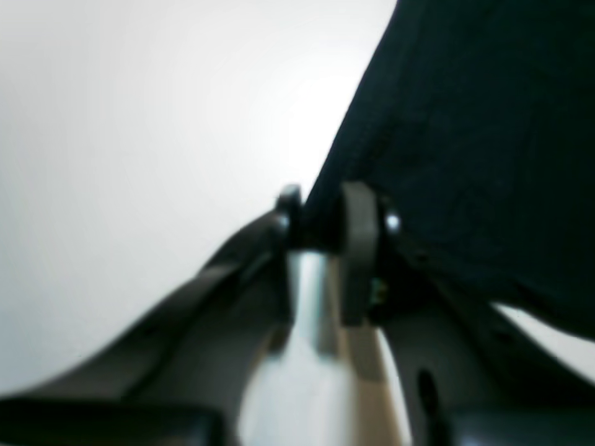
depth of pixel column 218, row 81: 14.2 centimeters
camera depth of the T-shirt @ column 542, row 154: 14.6 centimeters
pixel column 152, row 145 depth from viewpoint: 13.7 centimeters
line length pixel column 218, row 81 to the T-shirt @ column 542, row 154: 14.7 centimeters
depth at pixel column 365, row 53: 14.5 centimeters
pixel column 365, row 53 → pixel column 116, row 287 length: 13.6 centimeters
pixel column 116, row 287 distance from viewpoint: 12.5 centimeters
